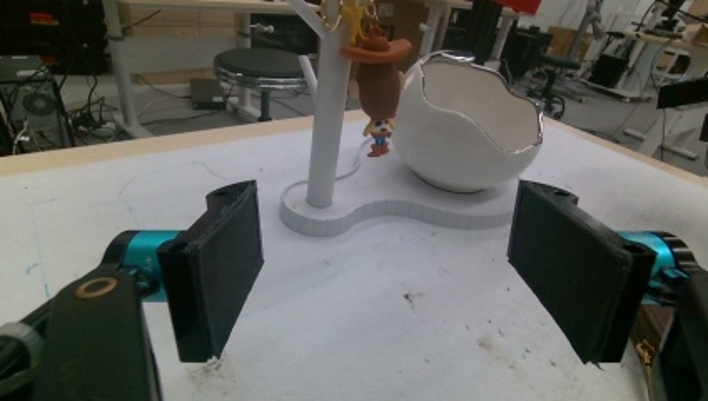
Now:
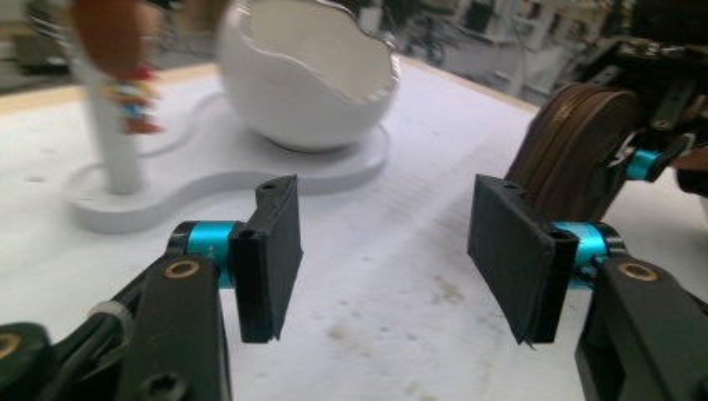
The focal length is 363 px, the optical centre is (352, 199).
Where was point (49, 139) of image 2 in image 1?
[259, 161]
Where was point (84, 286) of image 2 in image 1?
[295, 269]
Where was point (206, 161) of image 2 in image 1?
[372, 189]
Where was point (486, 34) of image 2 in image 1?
[616, 88]
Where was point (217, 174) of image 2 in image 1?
[382, 201]
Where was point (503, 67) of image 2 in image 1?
[635, 124]
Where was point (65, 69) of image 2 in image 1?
[223, 105]
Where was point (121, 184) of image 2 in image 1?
[318, 198]
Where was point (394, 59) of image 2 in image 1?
[540, 117]
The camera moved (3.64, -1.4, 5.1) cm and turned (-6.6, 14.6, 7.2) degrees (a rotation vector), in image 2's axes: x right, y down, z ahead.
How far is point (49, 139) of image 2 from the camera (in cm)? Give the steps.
Match in image 1: (259, 161)
Lens distortion: small
Corrected for the turn = (259, 161) rotated by (6.6, -14.6, -7.2) degrees = (141, 131)
Parallax in x = 141 - 49 = 92 px
Pixels from centre = 141 - 352 = -211 px
Depth = (focal length * move right - pixels from centre * move ahead) / parallax = (363 * 3.64 - (-211) * 5.1) / 92 = (1321.32 - (-1076.1)) / 92 = 2397.42 / 92 = 26.1 cm
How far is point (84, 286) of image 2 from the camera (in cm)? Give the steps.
Match in image 1: (295, 269)
Lens distortion: small
Corrected for the turn = (295, 269) rotated by (6.6, -14.6, -7.2) degrees = (204, 243)
Parallax in x = 204 - 84 = 120 px
Pixels from centre = 204 - 352 = -148 px
Depth = (focal length * move right - pixels from centre * move ahead) / parallax = (363 * 3.64 - (-148) * 5.1) / 120 = (1321.32 - (-754.8)) / 120 = 2076.12 / 120 = 17.3 cm
